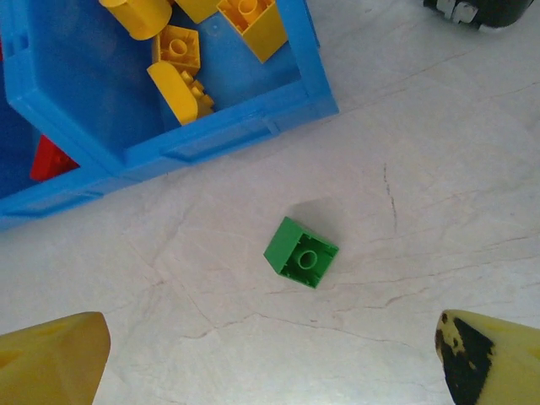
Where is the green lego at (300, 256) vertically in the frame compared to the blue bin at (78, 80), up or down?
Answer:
Down.
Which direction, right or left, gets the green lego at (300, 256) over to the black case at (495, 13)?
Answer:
Right.
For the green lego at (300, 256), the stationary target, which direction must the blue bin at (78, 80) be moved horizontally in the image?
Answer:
Right.
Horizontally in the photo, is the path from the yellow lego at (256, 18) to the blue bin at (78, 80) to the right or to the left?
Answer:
Left.
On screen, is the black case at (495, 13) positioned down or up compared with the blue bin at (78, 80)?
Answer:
Up.
